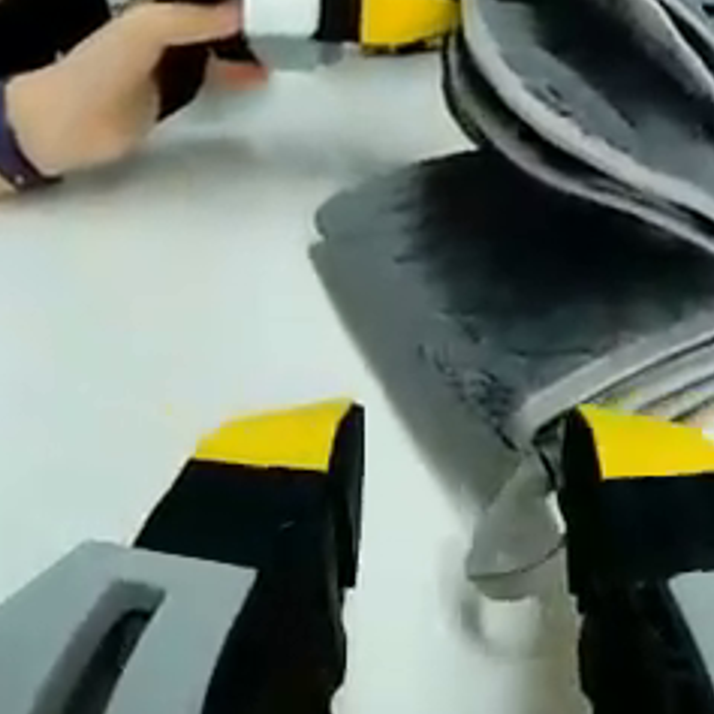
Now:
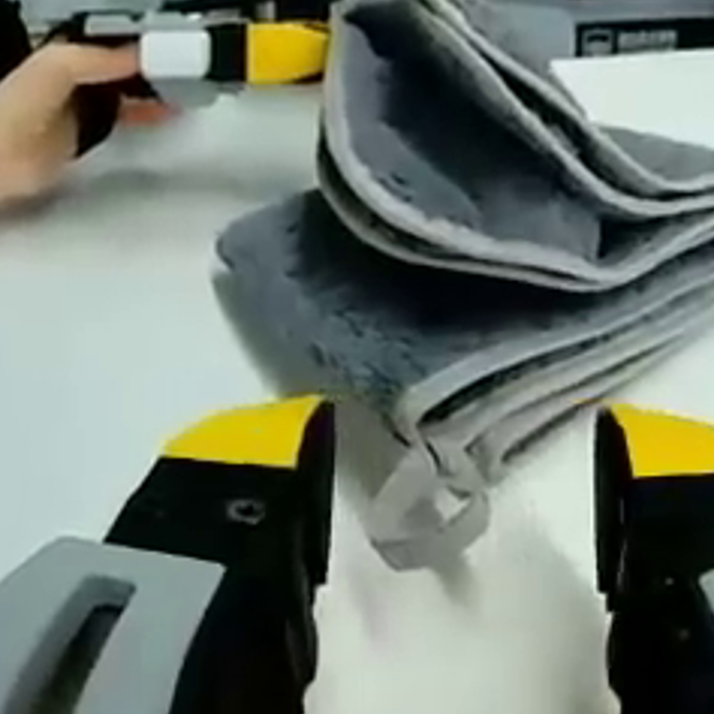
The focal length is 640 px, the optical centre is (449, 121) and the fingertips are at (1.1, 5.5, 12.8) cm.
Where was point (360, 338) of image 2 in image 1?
[475, 345]
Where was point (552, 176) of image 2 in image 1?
[706, 123]
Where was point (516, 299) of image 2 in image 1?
[652, 282]
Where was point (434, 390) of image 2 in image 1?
[556, 400]
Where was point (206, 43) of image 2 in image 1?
[315, 0]
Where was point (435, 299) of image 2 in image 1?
[561, 297]
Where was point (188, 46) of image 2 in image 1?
[295, 3]
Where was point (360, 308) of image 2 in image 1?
[477, 311]
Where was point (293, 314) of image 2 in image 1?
[399, 308]
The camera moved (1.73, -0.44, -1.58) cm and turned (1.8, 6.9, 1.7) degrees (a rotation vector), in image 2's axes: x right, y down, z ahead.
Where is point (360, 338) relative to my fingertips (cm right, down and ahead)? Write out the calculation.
Match in image 1: (475, 345)
Lens distortion: too large to triangulate
Depth by eye ≈ 16.9 cm
Right of the camera ≈ -2.5 cm
Down from the camera ≈ 6.0 cm
From the fingertips = (right, down, depth) - fingertips = (-2.5, 6.0, 16.9) - (1.1, 5.5, 12.8) = (-3.6, 0.5, 4.1) cm
Between the fingers? no
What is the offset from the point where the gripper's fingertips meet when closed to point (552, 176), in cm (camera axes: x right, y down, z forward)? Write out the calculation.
Match in image 1: (706, 123)
Lens distortion: too large to triangulate
Depth by eye ≈ 18.6 cm
Right of the camera = (x - centre x) * depth / focal length = (552 - 449) * 18.6 / 640 = 3.0 cm
Down from the camera = (y - centre y) * depth / focal length = (176 - 121) * 18.6 / 640 = 1.6 cm
From the fingertips = (right, down, depth) - fingertips = (3.0, 1.6, 18.6) - (1.1, 5.5, 12.8) = (1.9, -3.9, 5.8) cm
Between the fingers? no
